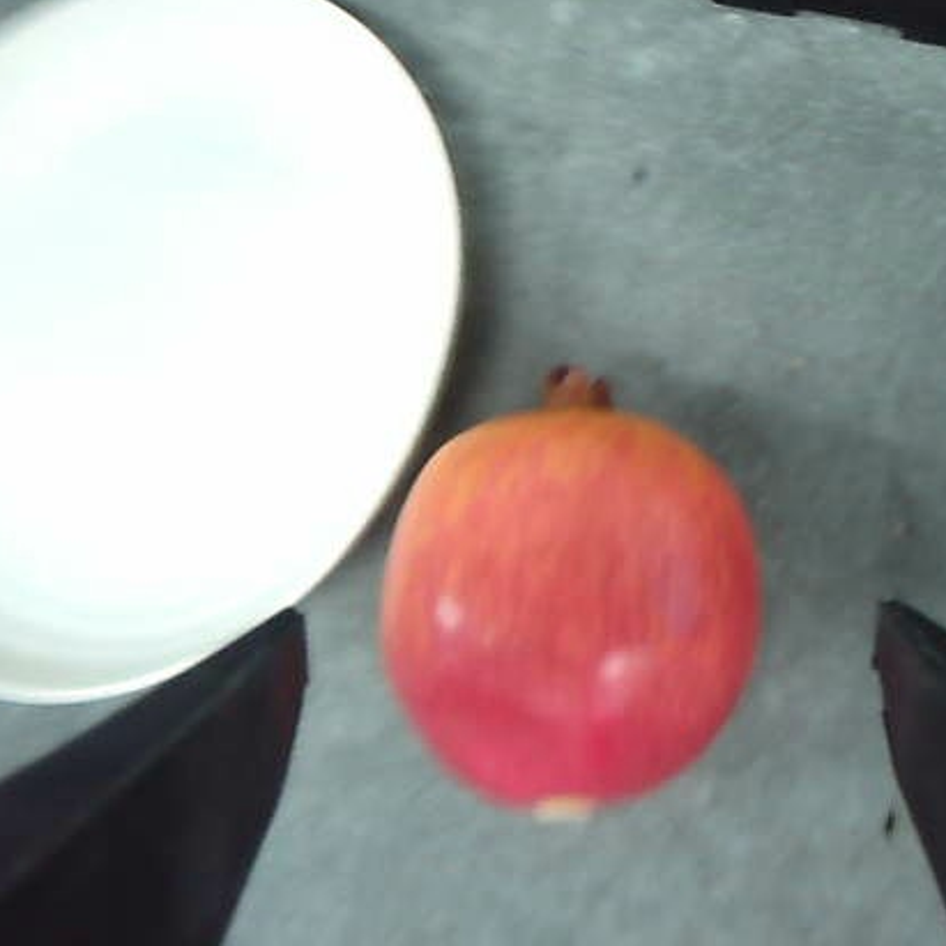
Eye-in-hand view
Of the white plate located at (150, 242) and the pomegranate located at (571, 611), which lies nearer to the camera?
the pomegranate

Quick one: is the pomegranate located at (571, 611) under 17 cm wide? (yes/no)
yes

